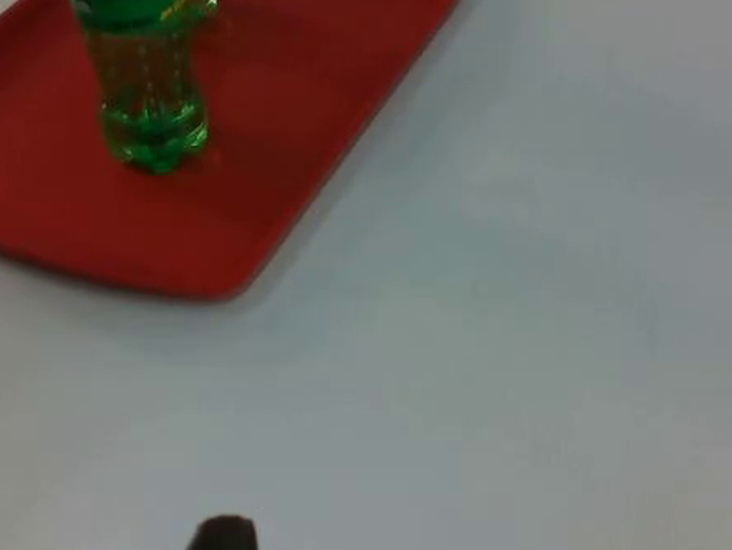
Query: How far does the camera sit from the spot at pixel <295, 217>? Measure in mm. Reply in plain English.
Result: The spot at pixel <295, 217> sits about 540 mm away.
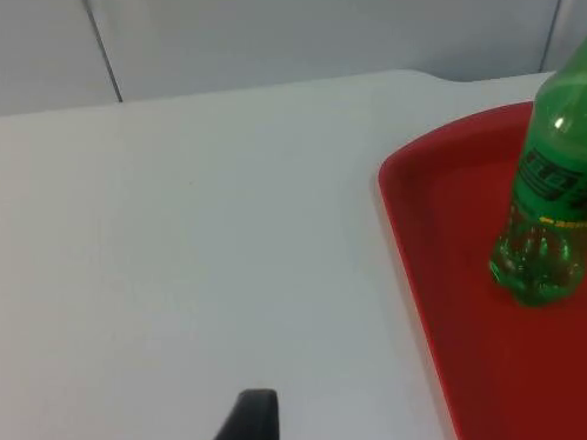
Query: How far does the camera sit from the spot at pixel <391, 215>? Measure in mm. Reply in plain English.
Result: The spot at pixel <391, 215> sits about 545 mm away.
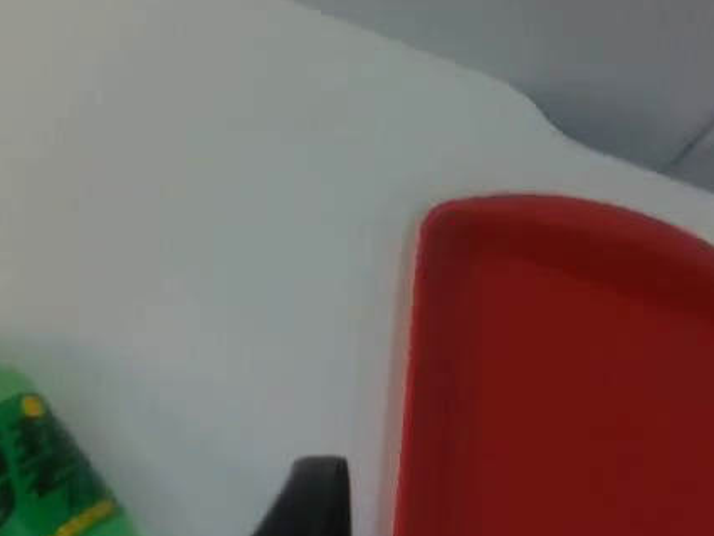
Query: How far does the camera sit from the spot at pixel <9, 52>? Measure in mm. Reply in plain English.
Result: The spot at pixel <9, 52> sits about 544 mm away.
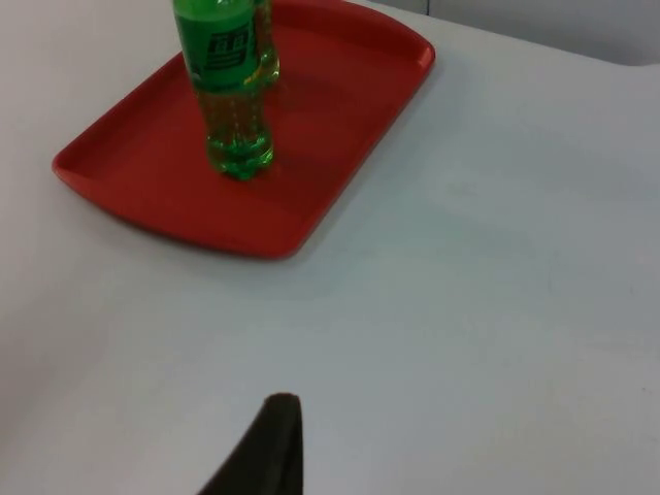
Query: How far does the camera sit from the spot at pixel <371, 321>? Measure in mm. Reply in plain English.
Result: The spot at pixel <371, 321> sits about 470 mm away.
